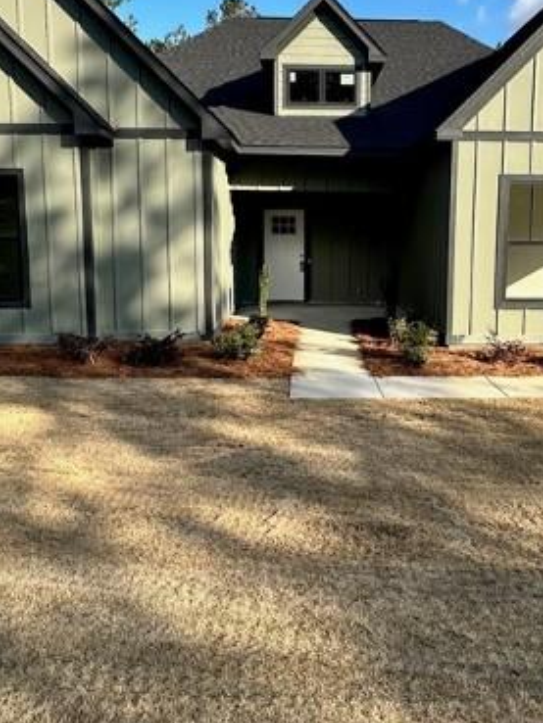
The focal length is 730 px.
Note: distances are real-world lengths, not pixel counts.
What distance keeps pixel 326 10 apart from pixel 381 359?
24.0ft

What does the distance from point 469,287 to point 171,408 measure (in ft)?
16.5

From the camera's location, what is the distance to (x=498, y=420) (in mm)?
7329

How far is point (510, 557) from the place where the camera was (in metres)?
4.33

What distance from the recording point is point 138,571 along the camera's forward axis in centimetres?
432

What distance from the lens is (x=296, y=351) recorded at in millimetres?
10863

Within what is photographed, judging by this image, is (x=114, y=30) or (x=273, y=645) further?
(x=114, y=30)

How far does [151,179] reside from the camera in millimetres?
10742

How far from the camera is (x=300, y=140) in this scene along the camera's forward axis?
43.0 ft

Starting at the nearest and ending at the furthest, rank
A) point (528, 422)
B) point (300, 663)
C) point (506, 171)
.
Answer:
point (300, 663) < point (528, 422) < point (506, 171)

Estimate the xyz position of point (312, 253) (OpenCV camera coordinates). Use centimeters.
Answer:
(92, -234, 1555)

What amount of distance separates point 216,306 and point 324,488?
611 centimetres

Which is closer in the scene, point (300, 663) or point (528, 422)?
point (300, 663)

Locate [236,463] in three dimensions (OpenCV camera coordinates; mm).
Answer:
(-272, 828, 6169)

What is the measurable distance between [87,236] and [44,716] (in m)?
8.61

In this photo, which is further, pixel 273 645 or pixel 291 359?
pixel 291 359

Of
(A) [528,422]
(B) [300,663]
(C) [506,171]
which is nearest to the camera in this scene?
(B) [300,663]

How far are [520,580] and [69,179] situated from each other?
8.82 m

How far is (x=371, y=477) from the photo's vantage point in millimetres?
5795

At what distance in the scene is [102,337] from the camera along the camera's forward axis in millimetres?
11084

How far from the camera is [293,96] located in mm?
14056

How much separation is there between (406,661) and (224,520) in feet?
6.27

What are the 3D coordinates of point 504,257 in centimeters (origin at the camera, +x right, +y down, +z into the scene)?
(347, -155, 1048)
